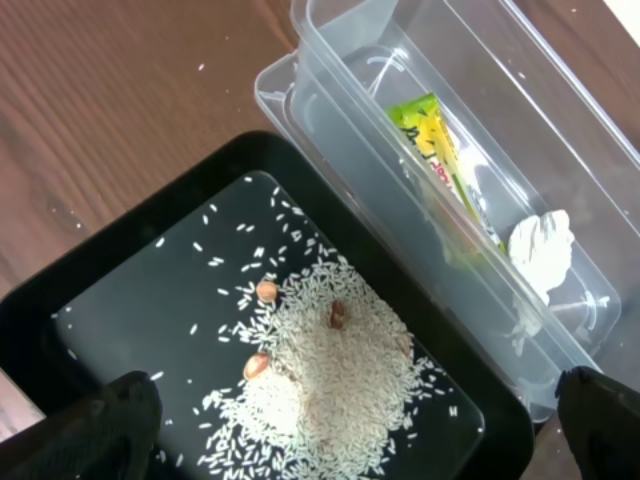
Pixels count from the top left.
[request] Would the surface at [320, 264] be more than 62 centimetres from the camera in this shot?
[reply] No.
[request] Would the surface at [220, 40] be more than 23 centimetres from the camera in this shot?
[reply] Yes.
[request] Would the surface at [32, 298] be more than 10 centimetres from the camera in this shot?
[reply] Yes.
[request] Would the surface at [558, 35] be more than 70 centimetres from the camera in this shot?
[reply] No.
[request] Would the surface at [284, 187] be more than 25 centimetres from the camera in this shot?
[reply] Yes.
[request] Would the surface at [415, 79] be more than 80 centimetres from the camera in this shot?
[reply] No.
